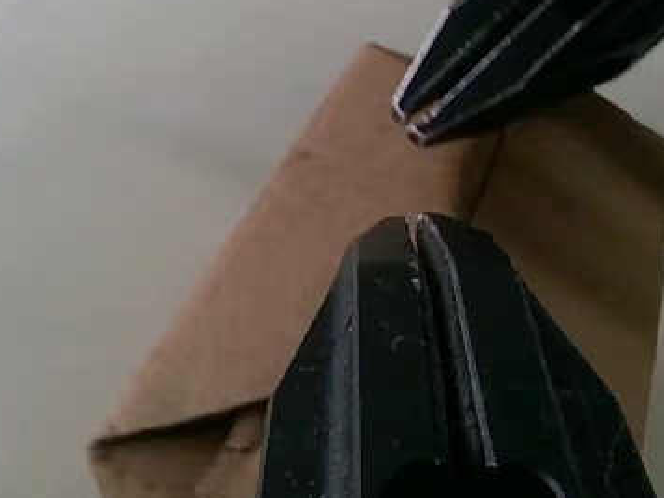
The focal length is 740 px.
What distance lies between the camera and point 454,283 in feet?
0.243

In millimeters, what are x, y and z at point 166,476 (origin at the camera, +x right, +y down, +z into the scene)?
(-21, 29, 99)

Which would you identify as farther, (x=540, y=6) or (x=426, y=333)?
(x=540, y=6)

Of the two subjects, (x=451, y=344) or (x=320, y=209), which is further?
(x=320, y=209)

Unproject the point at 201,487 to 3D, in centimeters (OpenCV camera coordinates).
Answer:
(-1.7, 3.1, 9.8)

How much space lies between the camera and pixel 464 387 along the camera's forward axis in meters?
0.064

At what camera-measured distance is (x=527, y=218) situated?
0.123m

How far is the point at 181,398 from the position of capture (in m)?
0.097

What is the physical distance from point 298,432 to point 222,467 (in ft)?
0.118

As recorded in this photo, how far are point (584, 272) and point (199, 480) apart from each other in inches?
2.74

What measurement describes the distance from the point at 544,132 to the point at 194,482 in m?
0.082

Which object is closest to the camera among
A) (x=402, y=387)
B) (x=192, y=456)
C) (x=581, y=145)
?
(x=402, y=387)

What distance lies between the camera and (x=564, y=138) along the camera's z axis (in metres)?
0.133

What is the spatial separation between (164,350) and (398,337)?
4.7cm

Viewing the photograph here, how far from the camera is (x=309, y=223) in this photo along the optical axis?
0.122 m

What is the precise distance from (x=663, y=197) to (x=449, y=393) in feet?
0.314

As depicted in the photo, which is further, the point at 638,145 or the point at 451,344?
the point at 638,145

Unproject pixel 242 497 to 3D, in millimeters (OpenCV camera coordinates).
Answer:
(-11, 31, 96)

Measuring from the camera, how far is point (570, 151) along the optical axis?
0.435 feet

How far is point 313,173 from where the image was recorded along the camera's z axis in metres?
0.128

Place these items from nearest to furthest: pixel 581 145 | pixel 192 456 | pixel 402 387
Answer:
pixel 402 387 → pixel 192 456 → pixel 581 145

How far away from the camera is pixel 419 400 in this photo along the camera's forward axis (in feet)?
0.202
